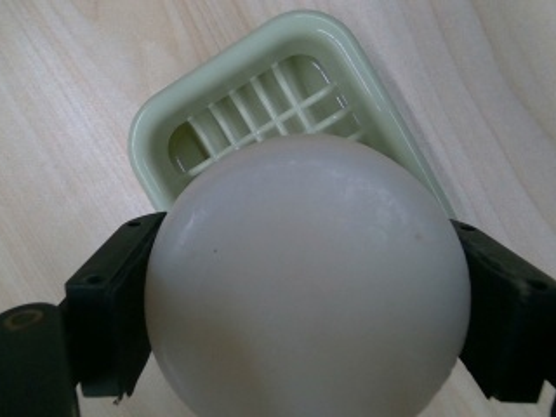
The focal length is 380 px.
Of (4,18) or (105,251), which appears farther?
(4,18)

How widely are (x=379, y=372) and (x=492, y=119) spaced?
0.400 ft

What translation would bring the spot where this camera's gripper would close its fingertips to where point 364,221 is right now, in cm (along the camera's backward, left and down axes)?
(4.2, -1.3, -0.4)

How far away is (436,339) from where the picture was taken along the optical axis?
0.075 metres

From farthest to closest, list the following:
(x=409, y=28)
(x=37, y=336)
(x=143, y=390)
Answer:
(x=143, y=390), (x=409, y=28), (x=37, y=336)

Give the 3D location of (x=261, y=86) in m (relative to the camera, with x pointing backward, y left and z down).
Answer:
(-0.134, 0.006, -0.044)

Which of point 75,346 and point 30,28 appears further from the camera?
point 30,28

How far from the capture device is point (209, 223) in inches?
2.79

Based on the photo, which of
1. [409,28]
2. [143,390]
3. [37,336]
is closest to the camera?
[37,336]

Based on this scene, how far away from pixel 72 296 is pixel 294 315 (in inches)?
1.58

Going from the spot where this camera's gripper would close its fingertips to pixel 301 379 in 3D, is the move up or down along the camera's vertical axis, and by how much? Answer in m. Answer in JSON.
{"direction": "down", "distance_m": 0.026}

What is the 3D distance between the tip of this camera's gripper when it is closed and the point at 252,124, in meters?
0.047

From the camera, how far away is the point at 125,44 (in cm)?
15.3

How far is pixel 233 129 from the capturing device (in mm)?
140

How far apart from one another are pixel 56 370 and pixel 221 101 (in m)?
0.105

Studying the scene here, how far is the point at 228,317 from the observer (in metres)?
0.072

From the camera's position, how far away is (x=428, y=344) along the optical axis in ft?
0.243

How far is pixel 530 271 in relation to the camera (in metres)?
0.073

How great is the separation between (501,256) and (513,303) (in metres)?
0.012

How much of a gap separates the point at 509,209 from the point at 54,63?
0.650ft

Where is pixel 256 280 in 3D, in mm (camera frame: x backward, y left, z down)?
(-71, 4, 14)

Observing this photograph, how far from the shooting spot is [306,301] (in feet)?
0.233

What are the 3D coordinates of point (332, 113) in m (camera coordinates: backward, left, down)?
(-0.137, -0.019, -0.034)

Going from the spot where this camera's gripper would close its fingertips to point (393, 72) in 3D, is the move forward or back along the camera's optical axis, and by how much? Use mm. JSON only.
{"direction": "forward", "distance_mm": 38}

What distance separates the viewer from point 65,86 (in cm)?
15.5
